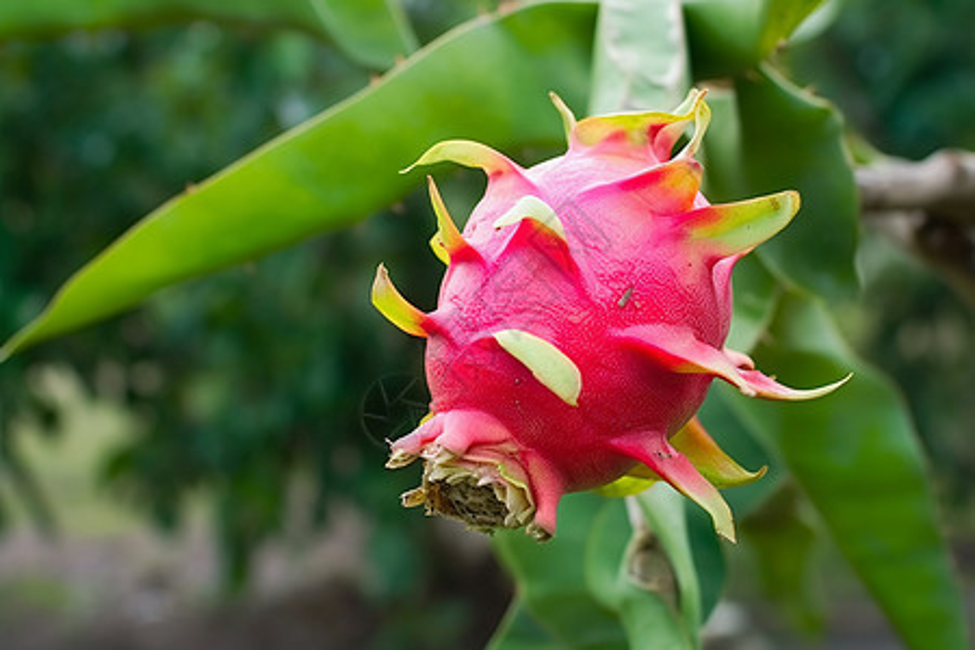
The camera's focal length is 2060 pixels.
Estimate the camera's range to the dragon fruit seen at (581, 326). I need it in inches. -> ~19.8 in.
